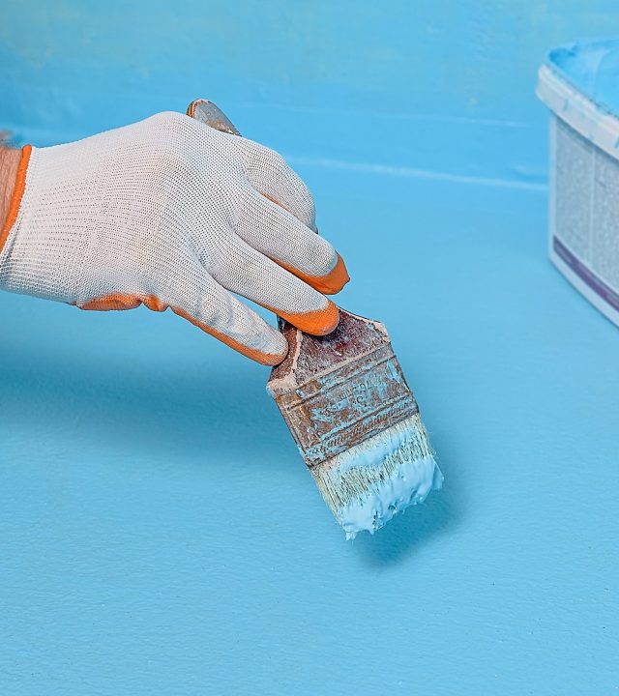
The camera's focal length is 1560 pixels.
the paintbrush at column 349, row 413 span across: 0.06 m
est. length of the paintbrush at column 349, row 413: 0.22 m
the paintbrush bristle at column 379, row 477 len: 0.06 m
